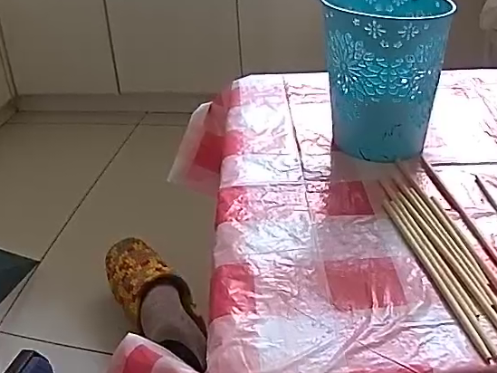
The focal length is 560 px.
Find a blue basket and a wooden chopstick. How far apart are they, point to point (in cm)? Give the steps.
Blue basket: at (382, 33), depth ≈ 48.1 cm
Wooden chopstick: at (483, 185), depth ≈ 52.9 cm
Offset in the image plane ≈ 17.4 cm
Depth offset = 52.9 - 48.1 = 4.8 cm
Distance = √(offset in the image plane² + depth offset²) = √(17.4² + 4.8²) = 18.0 cm
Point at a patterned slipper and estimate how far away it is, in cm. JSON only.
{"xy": [131, 266], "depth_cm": 94.9}
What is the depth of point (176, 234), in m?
1.167
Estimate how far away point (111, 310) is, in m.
0.995
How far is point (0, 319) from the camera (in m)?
0.973
